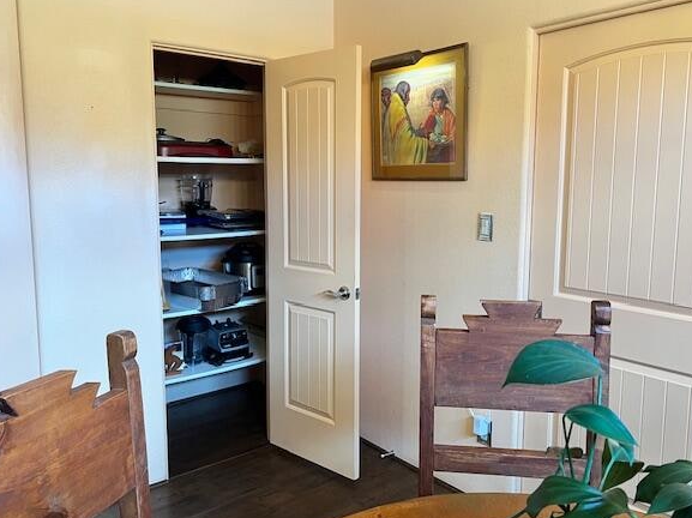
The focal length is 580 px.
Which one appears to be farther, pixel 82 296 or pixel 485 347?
pixel 82 296

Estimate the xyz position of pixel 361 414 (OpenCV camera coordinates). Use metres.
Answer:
(0.08, 0.83, 3.08)

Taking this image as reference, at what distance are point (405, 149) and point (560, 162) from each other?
747mm

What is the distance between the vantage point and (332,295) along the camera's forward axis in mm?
2636

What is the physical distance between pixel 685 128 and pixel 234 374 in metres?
3.09

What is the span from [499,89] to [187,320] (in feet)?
7.04

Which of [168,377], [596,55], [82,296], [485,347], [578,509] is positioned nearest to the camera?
[578,509]

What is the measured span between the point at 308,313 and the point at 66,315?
1.04 metres

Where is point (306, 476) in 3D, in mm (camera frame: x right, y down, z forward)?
(-187, 1030, 2735)

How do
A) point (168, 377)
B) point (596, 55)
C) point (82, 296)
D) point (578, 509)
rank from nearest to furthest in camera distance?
point (578, 509) < point (596, 55) < point (82, 296) < point (168, 377)

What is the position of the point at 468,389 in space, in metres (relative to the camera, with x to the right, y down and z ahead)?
(0.28, 0.30, 1.32)

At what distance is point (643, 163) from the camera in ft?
6.16

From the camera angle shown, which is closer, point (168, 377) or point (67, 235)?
point (67, 235)

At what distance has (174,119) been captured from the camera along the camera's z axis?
11.5 ft

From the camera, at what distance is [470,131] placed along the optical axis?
237 centimetres

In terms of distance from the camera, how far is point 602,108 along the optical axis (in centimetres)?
198

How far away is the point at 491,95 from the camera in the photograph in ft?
7.51

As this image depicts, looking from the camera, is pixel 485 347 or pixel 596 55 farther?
pixel 596 55

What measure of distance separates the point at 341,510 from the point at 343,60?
1.92m

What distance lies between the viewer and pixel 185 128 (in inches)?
140

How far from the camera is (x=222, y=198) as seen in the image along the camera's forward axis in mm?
3760

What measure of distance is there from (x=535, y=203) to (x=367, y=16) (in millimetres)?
1308

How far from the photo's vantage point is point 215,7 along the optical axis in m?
2.61
